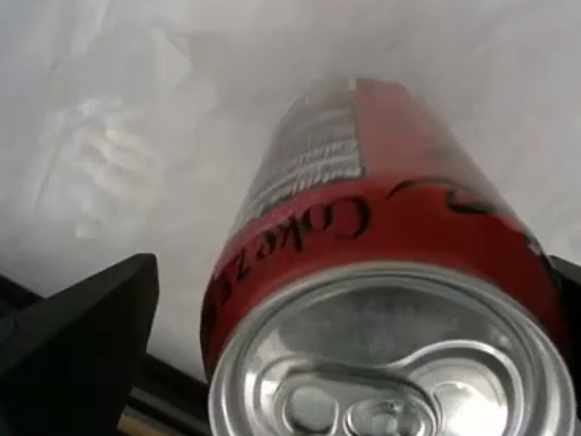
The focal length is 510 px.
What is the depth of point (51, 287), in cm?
22.6
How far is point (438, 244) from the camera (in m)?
0.070
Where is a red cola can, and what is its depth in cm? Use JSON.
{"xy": [383, 298], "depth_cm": 7.0}
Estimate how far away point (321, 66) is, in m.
0.178
